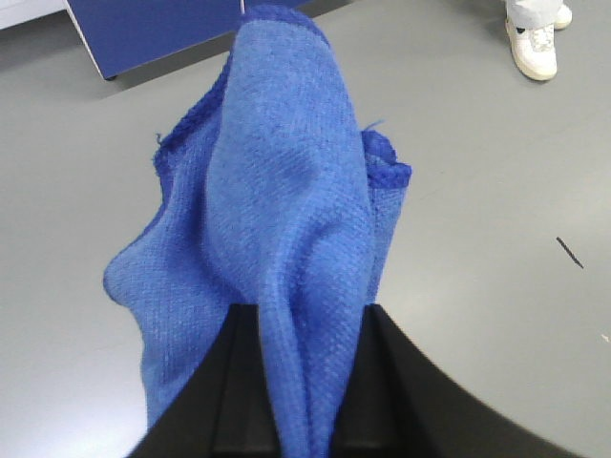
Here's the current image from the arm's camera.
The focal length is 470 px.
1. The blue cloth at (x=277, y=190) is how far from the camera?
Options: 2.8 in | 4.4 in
4.4 in
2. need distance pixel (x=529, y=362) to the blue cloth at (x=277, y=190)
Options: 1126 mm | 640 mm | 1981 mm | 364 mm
1126 mm
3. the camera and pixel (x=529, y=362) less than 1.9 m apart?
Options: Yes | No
Yes
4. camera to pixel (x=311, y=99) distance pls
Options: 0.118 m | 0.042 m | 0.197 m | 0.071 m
0.118 m
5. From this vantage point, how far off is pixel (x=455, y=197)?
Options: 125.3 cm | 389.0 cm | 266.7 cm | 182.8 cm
125.3 cm
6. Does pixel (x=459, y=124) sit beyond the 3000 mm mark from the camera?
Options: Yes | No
No
